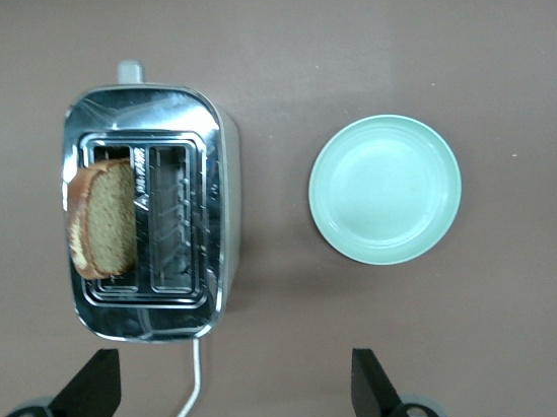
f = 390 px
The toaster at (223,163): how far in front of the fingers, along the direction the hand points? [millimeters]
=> 215 millimeters
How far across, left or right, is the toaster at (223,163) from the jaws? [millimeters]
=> left: 26 millimeters
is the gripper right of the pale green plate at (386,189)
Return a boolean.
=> false
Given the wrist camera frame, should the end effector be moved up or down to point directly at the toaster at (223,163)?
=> up
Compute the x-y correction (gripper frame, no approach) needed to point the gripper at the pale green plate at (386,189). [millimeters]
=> right: 179 millimeters, up: 55 millimeters
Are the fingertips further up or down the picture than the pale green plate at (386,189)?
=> down
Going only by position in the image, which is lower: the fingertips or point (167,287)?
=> the fingertips
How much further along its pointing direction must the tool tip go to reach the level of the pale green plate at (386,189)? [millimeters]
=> 378 millimeters
